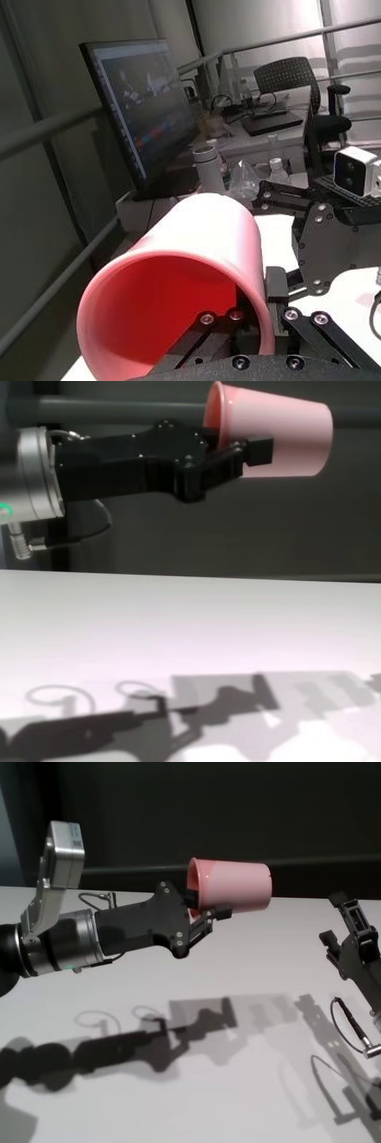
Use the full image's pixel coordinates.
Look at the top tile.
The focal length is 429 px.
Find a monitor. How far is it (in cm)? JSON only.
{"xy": [138, 110], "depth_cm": 115.8}
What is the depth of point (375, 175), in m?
0.428
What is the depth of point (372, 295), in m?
0.523
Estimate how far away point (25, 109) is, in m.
1.318
